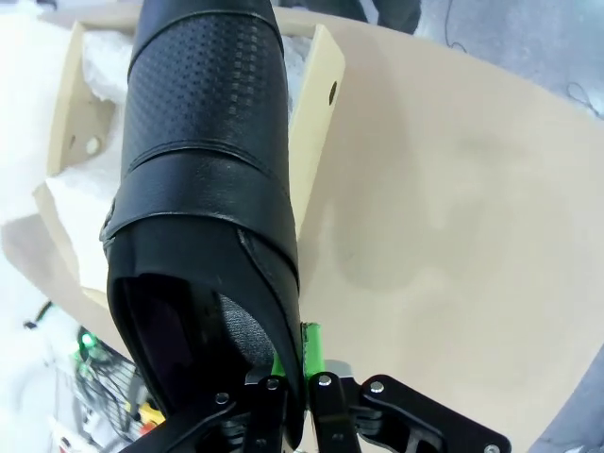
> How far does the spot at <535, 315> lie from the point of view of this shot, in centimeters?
34 cm
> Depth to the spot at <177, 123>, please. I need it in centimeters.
10 cm
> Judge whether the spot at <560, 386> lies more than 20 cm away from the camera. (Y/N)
Y
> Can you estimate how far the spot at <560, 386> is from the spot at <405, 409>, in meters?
0.44 m
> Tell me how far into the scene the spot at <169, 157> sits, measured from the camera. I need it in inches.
4 in
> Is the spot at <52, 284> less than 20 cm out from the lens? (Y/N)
N
